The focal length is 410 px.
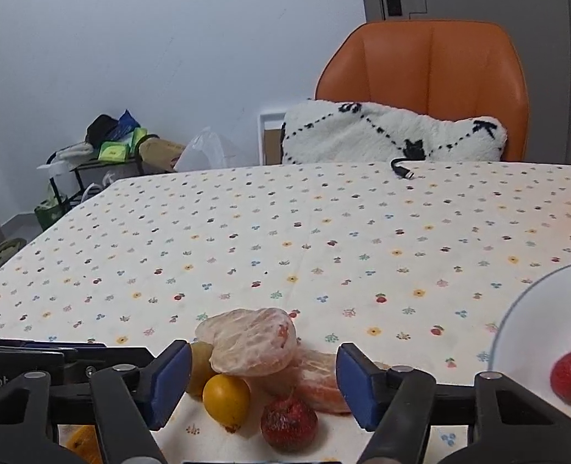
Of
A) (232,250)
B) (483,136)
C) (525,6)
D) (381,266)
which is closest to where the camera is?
(381,266)

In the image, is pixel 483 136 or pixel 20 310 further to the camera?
pixel 483 136

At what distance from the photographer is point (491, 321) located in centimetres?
22.0

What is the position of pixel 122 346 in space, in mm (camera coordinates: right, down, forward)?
(-107, 75, 249)

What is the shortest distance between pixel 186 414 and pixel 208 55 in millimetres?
1704

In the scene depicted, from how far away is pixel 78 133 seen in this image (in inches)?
77.76

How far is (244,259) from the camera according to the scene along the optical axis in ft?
1.06

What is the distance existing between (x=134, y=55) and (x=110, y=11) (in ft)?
0.86

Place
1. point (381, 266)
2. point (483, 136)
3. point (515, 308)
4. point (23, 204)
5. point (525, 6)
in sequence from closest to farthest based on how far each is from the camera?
point (515, 308) → point (381, 266) → point (483, 136) → point (525, 6) → point (23, 204)

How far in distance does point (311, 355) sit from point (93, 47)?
6.646 feet

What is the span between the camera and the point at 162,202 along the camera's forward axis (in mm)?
455

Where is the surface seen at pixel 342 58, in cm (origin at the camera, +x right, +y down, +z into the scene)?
(13.3, -39.6, 87.5)

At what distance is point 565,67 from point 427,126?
1.11 metres

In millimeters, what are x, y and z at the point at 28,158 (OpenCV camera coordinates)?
(-1569, -474, 2140)

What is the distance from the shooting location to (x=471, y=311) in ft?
0.76

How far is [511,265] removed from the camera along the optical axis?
263 millimetres

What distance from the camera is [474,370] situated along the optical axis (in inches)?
7.61

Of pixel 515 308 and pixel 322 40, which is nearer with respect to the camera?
pixel 515 308

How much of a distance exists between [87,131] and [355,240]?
2.04 metres

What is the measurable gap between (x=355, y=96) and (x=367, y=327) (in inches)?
28.94

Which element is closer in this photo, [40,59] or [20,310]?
[20,310]

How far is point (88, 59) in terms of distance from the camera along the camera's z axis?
68.78 inches

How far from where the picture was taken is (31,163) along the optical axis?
215.6cm
